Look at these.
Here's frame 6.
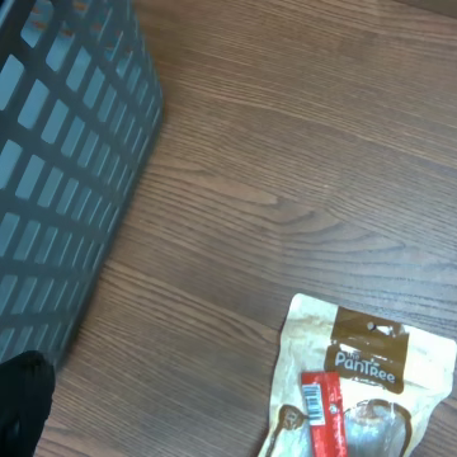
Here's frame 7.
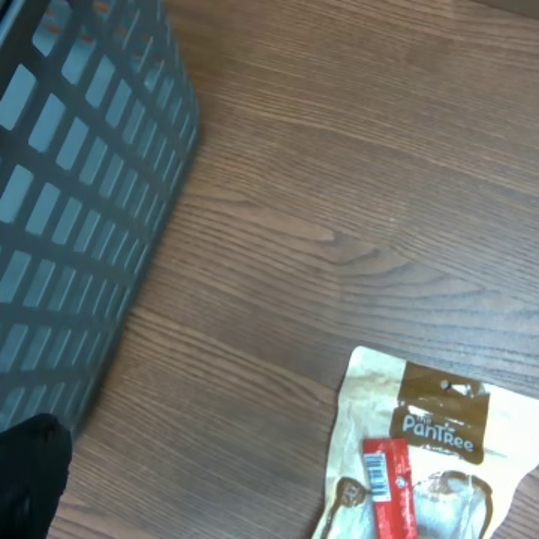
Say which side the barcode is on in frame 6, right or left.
Right
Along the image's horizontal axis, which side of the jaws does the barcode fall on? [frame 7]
Right
